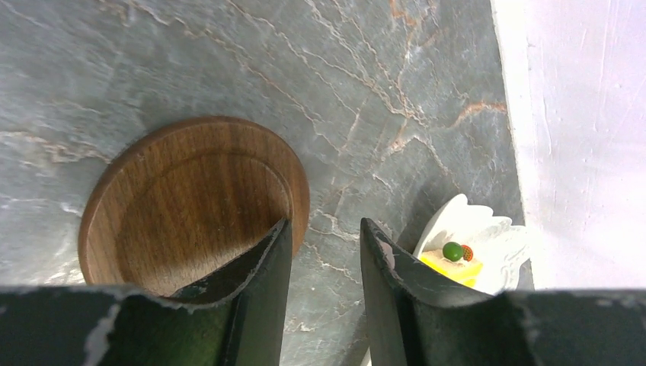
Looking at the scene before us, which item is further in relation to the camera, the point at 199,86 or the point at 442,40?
the point at 442,40

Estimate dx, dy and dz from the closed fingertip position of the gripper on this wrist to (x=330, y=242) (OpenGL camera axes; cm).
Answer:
(0.4, -1.4, -3.7)

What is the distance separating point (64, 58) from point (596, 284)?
0.631m

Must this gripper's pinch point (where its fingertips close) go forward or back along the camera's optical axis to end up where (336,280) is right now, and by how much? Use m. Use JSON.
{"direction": "forward", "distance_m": 0.051}

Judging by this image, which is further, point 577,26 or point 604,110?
point 604,110

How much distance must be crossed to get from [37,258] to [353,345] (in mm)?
201

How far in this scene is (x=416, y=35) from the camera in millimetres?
173

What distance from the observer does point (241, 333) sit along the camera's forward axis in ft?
0.207

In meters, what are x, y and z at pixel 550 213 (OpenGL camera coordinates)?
(0.275, -0.036, -0.405)

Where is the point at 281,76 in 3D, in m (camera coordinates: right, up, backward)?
(-0.019, 0.043, -0.133)

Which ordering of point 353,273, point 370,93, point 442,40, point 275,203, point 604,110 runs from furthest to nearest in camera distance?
point 604,110
point 353,273
point 442,40
point 370,93
point 275,203

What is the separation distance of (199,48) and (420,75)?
0.406 ft

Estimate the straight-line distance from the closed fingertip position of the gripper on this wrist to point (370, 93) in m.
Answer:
0.070

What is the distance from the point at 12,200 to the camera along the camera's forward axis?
0.093m

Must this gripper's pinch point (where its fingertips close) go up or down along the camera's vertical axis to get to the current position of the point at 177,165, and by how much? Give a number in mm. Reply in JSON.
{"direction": "up", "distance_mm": 25}

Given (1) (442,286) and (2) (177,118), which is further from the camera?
(2) (177,118)

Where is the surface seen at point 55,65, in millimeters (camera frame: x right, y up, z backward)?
(-74, 32, -89)

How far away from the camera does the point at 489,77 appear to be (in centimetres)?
23.5

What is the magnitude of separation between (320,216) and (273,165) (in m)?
0.049

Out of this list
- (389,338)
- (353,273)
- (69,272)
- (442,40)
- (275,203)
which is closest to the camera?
(389,338)

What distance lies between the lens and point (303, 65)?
0.451 ft

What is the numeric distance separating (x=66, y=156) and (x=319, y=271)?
130 mm

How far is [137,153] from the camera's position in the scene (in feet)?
0.340

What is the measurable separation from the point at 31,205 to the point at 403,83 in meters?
0.164

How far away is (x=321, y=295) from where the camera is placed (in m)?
0.197

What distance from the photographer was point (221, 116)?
0.122 metres

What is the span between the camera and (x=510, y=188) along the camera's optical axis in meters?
0.331
